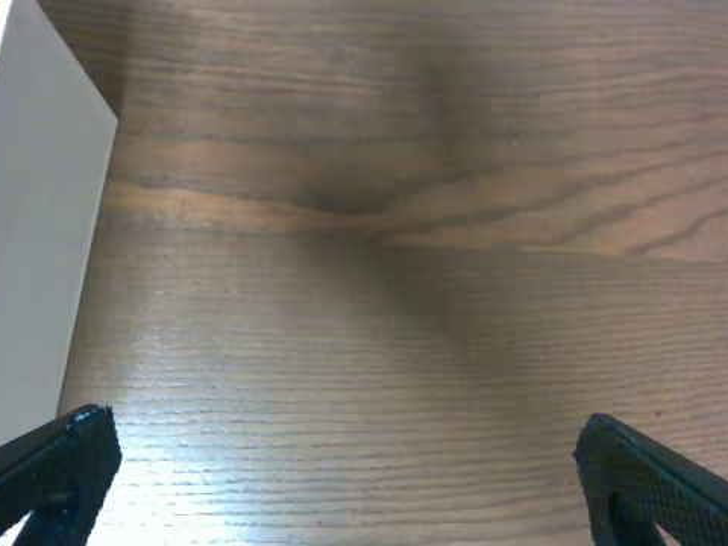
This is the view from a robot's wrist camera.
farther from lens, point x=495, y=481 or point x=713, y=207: point x=713, y=207
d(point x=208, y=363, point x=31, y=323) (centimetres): 7.8
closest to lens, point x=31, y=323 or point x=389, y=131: point x=31, y=323
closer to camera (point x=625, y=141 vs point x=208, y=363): point x=208, y=363
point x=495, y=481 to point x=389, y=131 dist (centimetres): 18.9
